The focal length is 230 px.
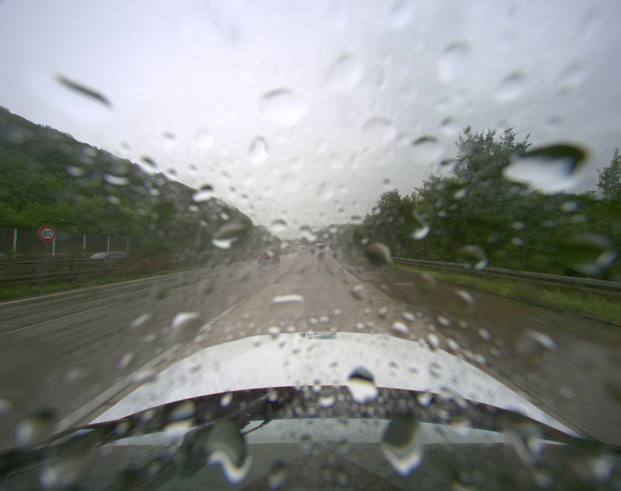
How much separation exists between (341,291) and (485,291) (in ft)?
15.4

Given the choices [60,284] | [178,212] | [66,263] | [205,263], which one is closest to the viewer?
[60,284]

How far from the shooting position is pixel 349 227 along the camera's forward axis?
75645 mm

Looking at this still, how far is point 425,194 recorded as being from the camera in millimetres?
17173

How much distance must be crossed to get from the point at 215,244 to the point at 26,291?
73.9 metres

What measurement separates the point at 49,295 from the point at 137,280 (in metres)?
5.10

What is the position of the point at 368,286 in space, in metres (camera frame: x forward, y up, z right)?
(8.90, -1.59, 2.04)

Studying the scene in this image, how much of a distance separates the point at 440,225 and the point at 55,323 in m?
20.4

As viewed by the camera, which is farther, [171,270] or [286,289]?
[171,270]

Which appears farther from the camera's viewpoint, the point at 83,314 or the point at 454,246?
the point at 454,246

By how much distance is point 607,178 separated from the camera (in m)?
16.4

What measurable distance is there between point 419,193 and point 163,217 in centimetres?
5956

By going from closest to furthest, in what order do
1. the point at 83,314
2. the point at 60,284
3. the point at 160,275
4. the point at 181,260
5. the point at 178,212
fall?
the point at 83,314
the point at 60,284
the point at 160,275
the point at 181,260
the point at 178,212

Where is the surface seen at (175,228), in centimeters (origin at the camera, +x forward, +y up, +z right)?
(6393, 433, -3821)

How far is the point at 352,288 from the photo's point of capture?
27.5 feet

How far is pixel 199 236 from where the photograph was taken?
71573 mm

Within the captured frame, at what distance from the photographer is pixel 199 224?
75.2 m

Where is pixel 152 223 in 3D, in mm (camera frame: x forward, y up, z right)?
(52954, 4590, -37002)

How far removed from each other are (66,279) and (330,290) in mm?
12324

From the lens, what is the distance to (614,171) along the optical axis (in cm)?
1641

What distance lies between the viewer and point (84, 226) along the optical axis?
12731 mm

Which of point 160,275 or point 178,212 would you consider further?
point 178,212

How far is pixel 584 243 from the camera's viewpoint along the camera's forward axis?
2735 centimetres
